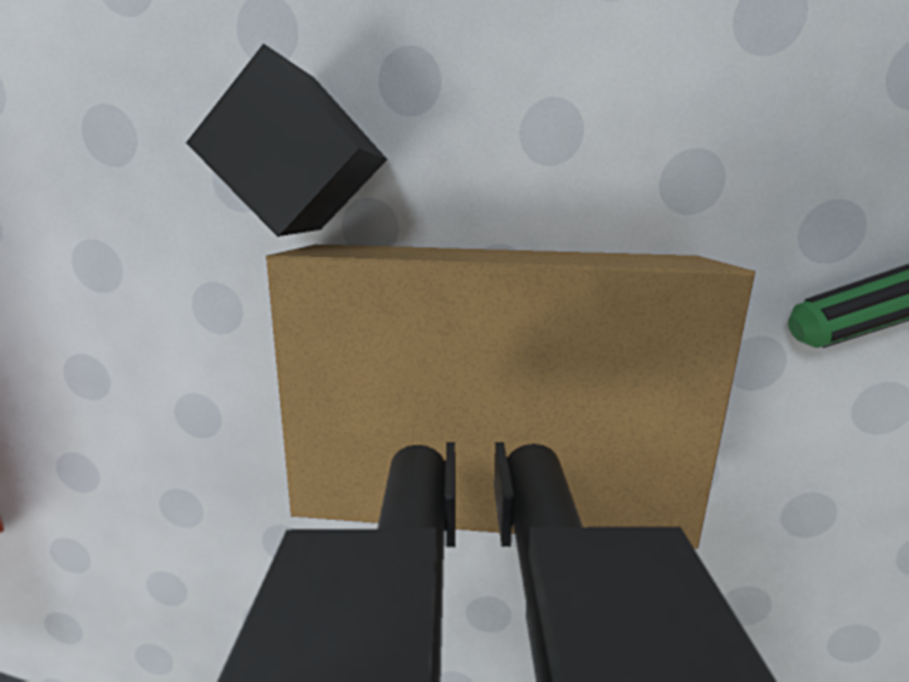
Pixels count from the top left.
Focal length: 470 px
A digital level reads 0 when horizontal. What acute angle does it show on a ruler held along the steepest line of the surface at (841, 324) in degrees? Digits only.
8
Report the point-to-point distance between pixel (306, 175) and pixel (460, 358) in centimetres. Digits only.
5.8
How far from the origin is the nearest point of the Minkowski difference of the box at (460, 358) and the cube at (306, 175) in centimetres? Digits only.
0.4
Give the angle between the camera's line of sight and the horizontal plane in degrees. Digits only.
73
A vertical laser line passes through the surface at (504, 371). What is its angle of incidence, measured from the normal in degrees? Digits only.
0
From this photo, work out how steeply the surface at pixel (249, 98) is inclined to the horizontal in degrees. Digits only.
0
